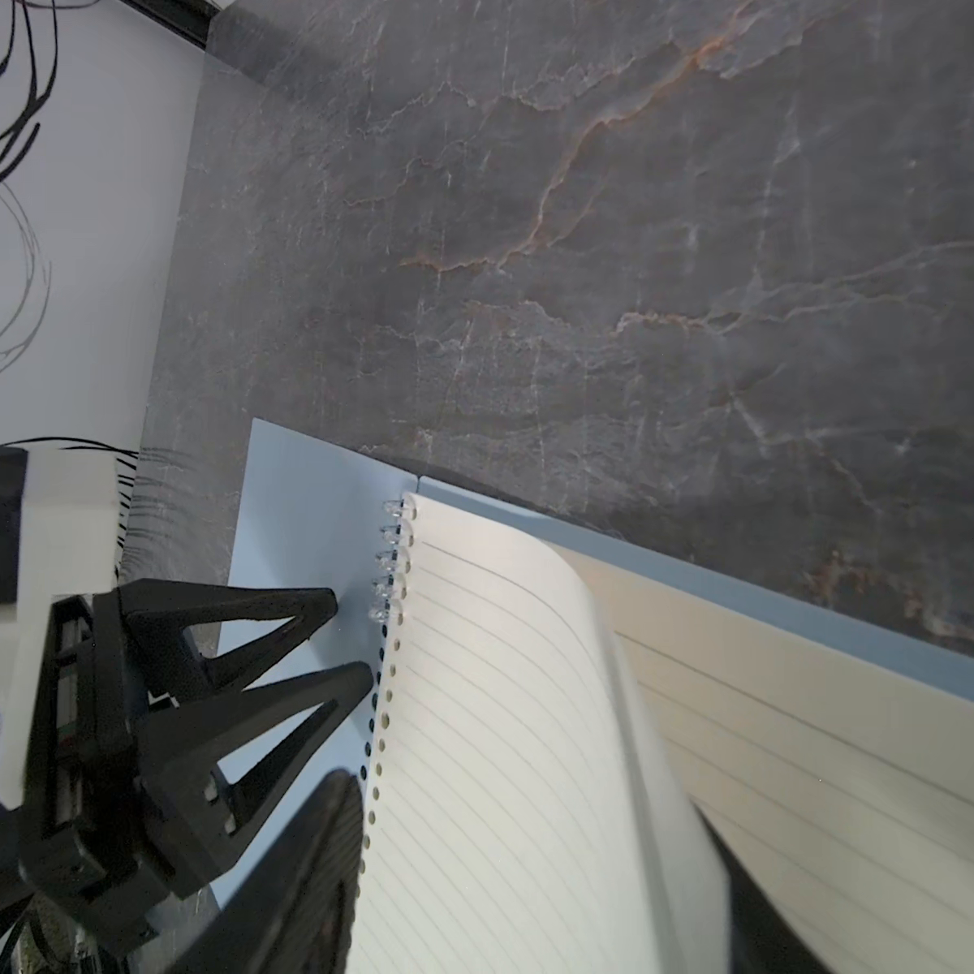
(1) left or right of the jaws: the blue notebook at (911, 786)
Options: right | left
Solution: right
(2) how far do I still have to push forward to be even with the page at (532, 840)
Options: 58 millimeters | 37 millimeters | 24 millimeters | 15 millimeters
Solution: 37 millimeters
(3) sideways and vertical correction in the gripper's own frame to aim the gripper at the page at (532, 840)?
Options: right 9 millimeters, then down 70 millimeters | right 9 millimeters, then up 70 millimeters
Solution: right 9 millimeters, then down 70 millimeters
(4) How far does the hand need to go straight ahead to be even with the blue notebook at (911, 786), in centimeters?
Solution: 0.5 centimeters
